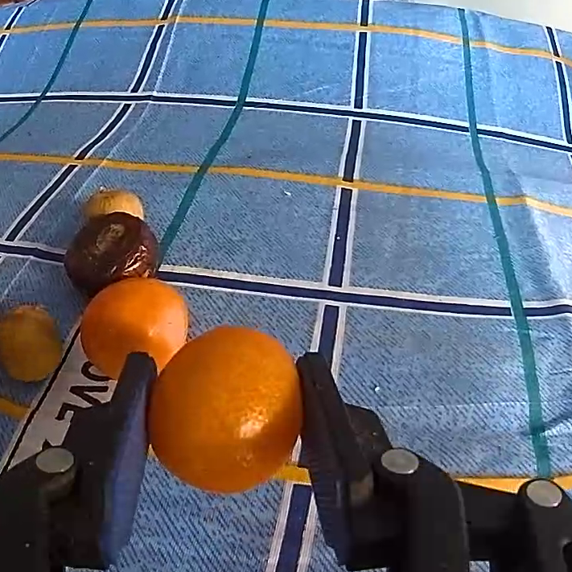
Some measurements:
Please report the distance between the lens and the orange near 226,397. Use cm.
About 10.0 centimeters.
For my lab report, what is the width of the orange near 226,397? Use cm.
About 3.3 centimeters.
